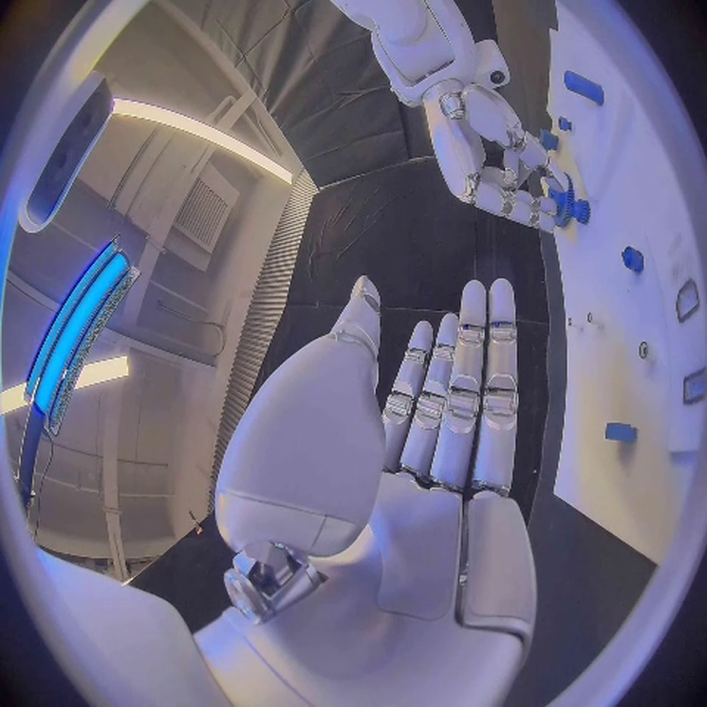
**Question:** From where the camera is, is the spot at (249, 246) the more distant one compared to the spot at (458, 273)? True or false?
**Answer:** true

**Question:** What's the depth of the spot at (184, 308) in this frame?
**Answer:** ~1481mm

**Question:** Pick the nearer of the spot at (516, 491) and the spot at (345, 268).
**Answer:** the spot at (516, 491)

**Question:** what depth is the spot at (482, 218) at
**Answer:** ~656mm

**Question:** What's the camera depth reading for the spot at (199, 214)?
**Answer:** ~1370mm

